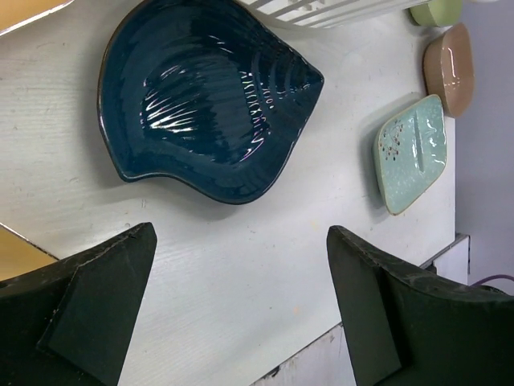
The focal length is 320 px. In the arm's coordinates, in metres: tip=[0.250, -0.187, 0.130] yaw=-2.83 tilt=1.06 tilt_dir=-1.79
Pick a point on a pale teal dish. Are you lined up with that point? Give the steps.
Pale teal dish: at (409, 148)
Where the gripper would land, going straight down: (142, 215)
Offset right in the image ≈ 0.411 m
Offset up in the image ≈ 0.081 m
Image right, in the arm's axes = (cos(yaw), sin(yaw)) = (cos(-2.83), sin(-2.83)) = (-0.952, -0.307)
Image up, in the arm's axes = (-sin(yaw), cos(yaw)) = (0.307, -0.952)
Move = offset right · image right + offset up · image up = 0.411 · (-0.952, -0.307) + 0.081 · (0.307, -0.952) = (-0.366, -0.203) m
New position = tip + move = (0.250, -0.187) + (-0.366, -0.203) = (-0.116, -0.390) m
Length of the move = √((-0.366)² + (-0.203)²) = 0.419 m
Lined up (within 0.02 m)? 0.419 ≥ 0.02, so no
